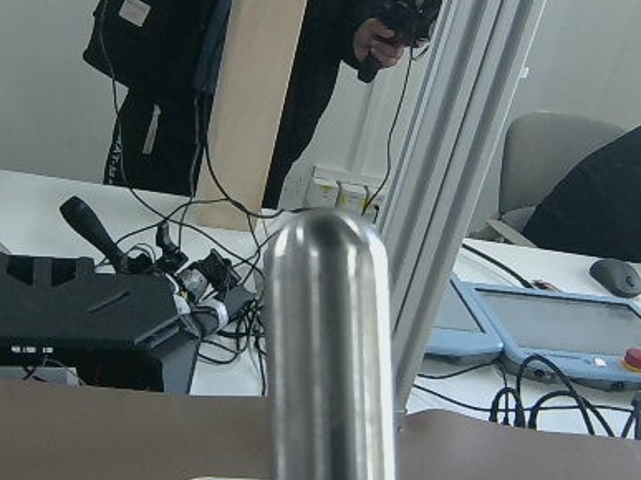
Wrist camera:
> From where the camera sits, does the surface at [153, 394] lie nearer than the surface at [330, 383]? (Y/N)
N
> What's nearer the camera in this picture, the surface at [274, 126] or the surface at [337, 373]?
the surface at [337, 373]
> Based on this photo, what's the distance between the surface at [499, 465] and the surface at [274, 126] in inches?
26.0 in
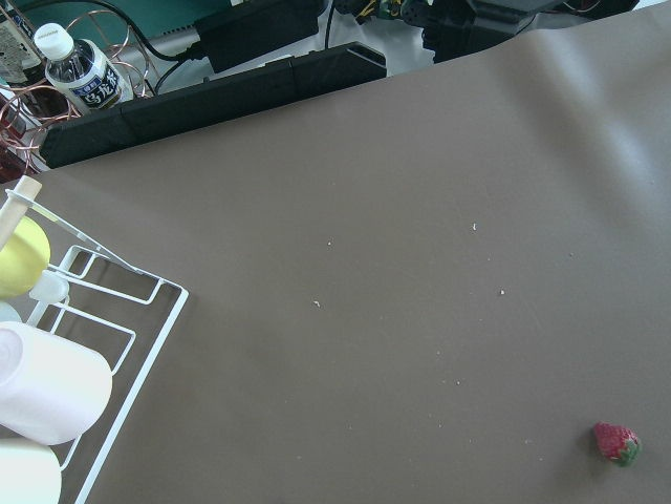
> From where the camera sits, does the surface at [513, 461] lie nearer than the surface at [261, 139]? (Y/N)
Y
> What's nearer the camera in this picture, the surface at [359, 127] or the surface at [650, 441]?
the surface at [650, 441]
> Based on this photo, what's the distance between the surface at [459, 261] and the surface at [627, 61] in inches?
12.3 in
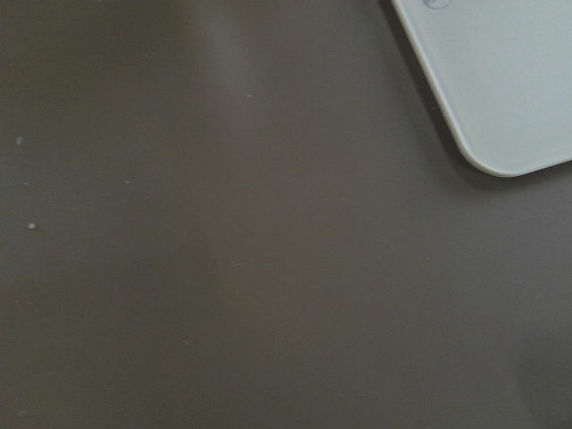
> From where the camera sits, does the surface at [463, 407] lie nearer than the surface at [527, 45]? (Y/N)
Y
> Based on this photo, what's the distance between the surface at [527, 45] and the surface at [313, 209] in inches?
9.1 in
